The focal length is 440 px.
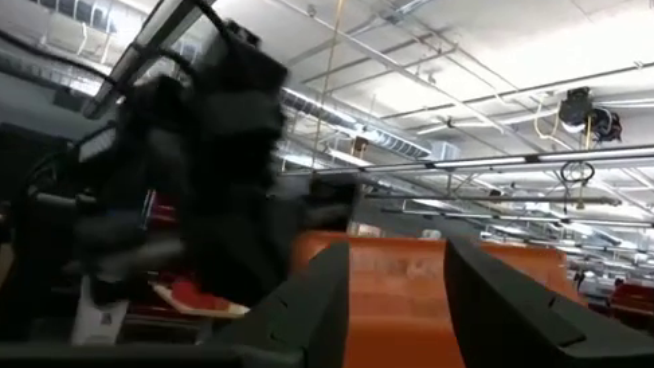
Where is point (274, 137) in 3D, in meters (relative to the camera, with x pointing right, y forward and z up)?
(-0.033, 0.284, 0.030)

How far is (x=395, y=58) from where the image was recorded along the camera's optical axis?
11.828ft

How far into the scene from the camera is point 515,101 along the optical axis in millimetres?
3830

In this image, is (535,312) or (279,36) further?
(279,36)

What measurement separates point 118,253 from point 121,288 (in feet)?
0.072

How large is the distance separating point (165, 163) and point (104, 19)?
3609 mm

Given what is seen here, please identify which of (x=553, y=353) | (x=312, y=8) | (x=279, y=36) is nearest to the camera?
(x=553, y=353)

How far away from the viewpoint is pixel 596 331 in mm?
59

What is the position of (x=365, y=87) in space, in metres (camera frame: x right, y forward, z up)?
(0.384, 4.186, 0.931)

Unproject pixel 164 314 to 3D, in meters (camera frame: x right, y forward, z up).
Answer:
(-1.362, 3.736, -1.104)

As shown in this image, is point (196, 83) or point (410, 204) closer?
point (196, 83)

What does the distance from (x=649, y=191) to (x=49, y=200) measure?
17.741 feet

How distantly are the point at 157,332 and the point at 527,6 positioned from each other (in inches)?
145.23

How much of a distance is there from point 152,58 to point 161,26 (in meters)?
0.534

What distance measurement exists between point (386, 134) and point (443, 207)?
114.0cm

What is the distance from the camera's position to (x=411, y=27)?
3.144m

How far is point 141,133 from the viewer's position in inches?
14.17

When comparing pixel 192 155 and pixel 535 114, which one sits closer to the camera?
pixel 192 155

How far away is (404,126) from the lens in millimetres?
4823

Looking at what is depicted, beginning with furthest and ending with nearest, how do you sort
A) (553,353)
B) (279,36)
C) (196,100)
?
(279,36), (196,100), (553,353)

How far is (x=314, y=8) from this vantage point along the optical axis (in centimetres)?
313.2

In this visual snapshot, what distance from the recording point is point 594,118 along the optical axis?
358.6 cm

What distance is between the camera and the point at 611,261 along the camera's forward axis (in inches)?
175.51
